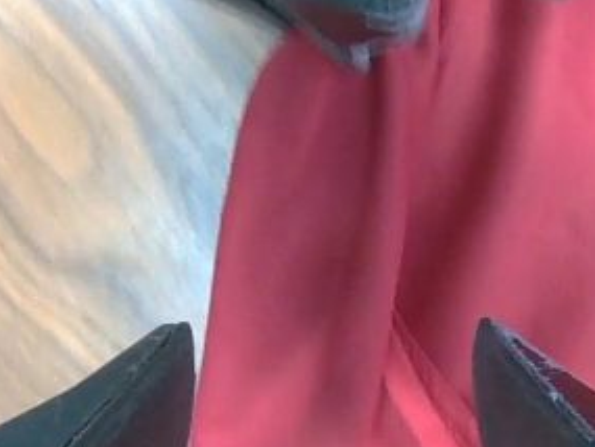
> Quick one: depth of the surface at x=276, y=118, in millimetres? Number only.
200
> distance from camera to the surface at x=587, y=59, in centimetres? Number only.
18.5
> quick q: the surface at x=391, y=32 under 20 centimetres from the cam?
yes
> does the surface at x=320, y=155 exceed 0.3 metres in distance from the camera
no
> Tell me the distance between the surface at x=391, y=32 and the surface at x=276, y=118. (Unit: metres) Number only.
0.081
